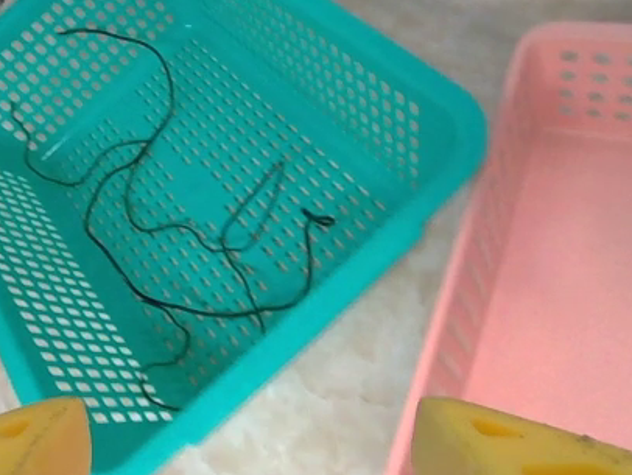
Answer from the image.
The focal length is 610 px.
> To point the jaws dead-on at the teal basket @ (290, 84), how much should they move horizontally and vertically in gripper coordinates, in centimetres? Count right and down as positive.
(3.2, 4.8)
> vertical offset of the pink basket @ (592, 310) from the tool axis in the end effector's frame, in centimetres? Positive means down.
11.9
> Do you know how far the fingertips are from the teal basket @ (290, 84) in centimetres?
37.0
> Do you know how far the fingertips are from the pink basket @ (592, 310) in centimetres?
28.8
